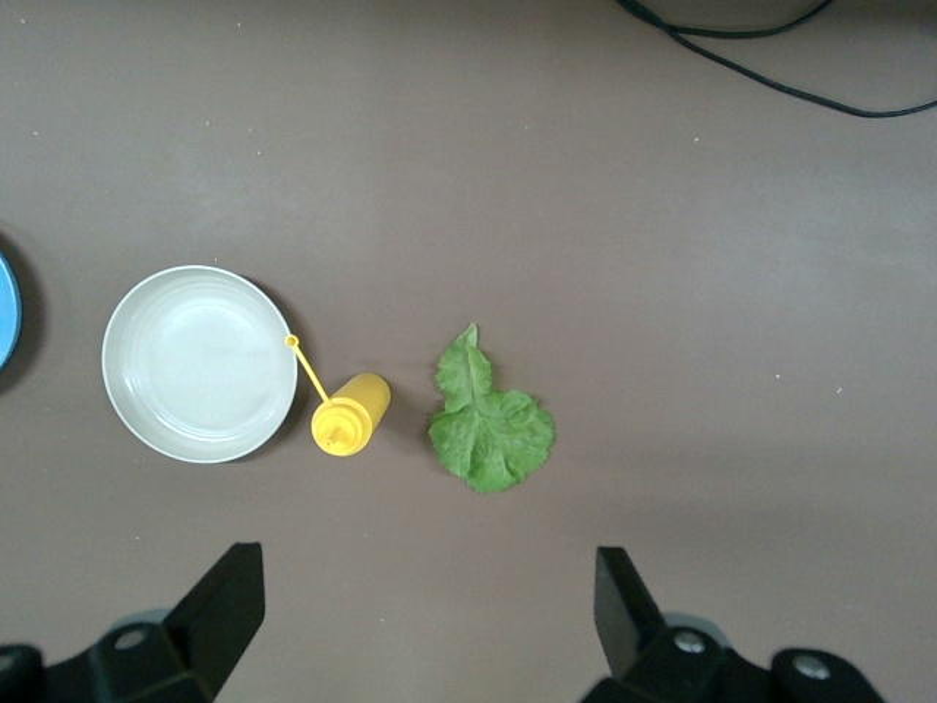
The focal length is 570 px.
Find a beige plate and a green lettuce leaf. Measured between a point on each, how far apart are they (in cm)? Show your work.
Beige plate: pixel (199, 279), depth ~ 55.6 cm
Green lettuce leaf: pixel (492, 426), depth ~ 56.4 cm
Offset in the image plane ~ 32.4 cm
Depth offset = 56.4 - 55.6 = 0.8 cm
Distance = sqrt(offset in the image plane**2 + depth offset**2) = sqrt(32.4**2 + 0.8**2) = 32.4 cm
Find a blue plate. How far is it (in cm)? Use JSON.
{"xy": [8, 308], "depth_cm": 56.3}
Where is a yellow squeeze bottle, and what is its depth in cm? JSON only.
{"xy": [350, 415], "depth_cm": 42.8}
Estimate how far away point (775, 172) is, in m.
0.544
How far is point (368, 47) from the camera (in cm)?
54.4
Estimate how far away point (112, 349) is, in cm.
56.0
